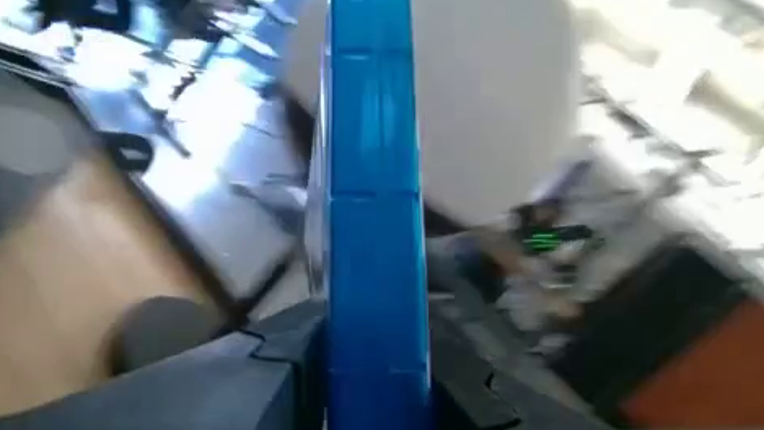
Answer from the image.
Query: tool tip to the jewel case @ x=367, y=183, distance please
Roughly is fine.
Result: ~0.04 meters
